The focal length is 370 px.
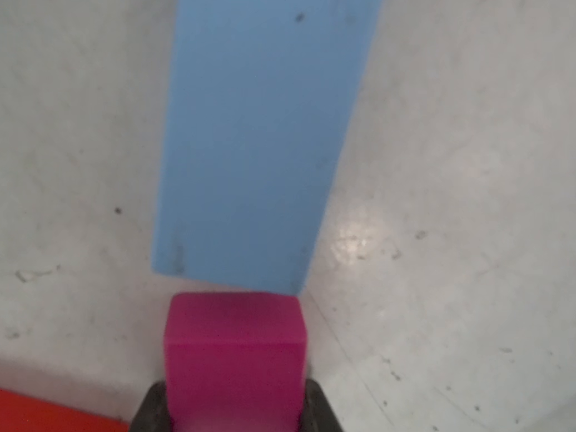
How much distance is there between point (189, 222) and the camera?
62mm

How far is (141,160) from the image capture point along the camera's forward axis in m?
0.072

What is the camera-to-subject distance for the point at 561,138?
0.268ft

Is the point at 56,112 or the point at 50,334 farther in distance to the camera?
the point at 50,334

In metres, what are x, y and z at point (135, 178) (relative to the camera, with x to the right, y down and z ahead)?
(-0.032, -0.007, 0.073)

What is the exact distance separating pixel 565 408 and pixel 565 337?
0.024 m

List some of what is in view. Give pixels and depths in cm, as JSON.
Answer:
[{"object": "pink brick", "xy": [234, 347], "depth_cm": 7.0}]

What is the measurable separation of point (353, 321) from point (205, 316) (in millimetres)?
38

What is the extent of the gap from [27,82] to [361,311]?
8.4cm

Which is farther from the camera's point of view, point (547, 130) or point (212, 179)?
point (547, 130)

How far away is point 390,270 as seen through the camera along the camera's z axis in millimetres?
90

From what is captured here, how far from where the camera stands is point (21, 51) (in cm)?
6.0

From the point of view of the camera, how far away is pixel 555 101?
7.8cm

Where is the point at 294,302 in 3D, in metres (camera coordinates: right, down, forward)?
(0.001, 0.017, 0.083)

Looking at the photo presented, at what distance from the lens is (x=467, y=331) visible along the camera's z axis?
0.099 meters

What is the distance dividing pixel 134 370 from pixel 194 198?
5.6 centimetres

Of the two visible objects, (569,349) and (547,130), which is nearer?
(547,130)

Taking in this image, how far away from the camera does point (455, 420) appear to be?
0.112 m
